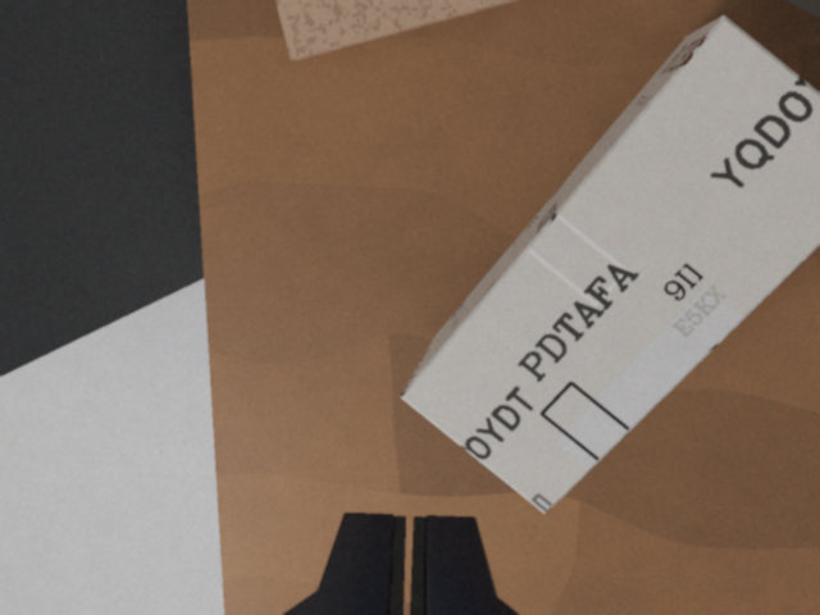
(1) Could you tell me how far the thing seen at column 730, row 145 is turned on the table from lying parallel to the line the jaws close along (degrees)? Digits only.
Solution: 54
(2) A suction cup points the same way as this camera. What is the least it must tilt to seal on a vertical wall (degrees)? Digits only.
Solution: 71
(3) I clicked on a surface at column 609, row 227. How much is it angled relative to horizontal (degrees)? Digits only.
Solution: 0
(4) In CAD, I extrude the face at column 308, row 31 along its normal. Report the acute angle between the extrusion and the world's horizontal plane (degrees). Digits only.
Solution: 90
